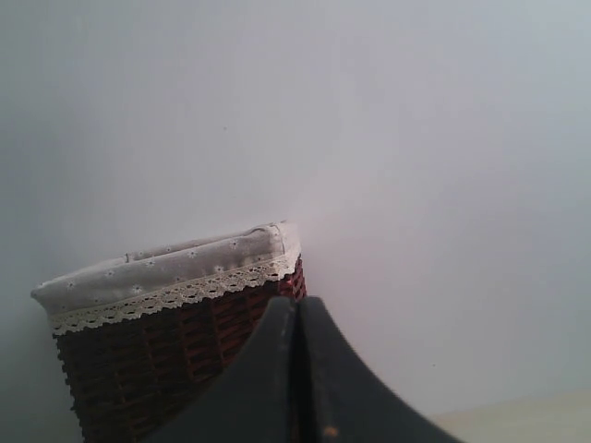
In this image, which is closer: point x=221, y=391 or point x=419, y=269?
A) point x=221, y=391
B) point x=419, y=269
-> A
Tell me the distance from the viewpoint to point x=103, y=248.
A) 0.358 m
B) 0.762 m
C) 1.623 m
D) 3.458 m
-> B
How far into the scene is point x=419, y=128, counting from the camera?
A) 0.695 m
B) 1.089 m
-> A
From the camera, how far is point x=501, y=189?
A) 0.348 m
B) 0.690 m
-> B
